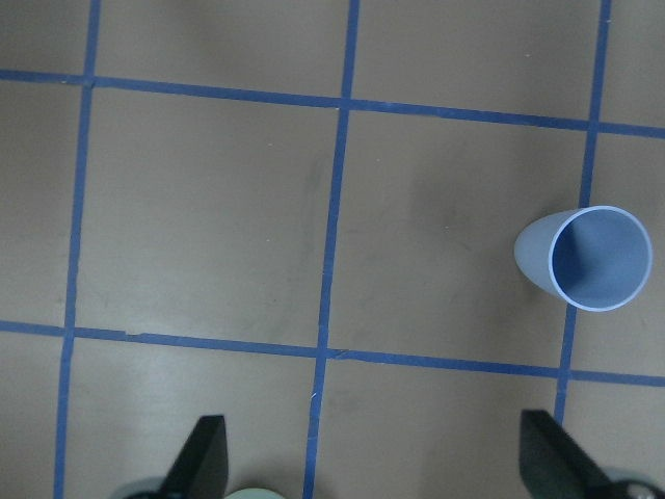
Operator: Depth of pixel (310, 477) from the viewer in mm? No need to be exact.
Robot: 474 mm
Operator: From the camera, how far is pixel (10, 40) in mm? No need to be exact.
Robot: 447 mm
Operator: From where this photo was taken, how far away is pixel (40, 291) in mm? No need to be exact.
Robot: 463 mm
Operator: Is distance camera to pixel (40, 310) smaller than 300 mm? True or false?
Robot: false
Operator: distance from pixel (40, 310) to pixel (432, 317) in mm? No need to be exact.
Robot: 378 mm
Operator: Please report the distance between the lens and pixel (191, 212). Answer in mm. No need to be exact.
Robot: 458 mm
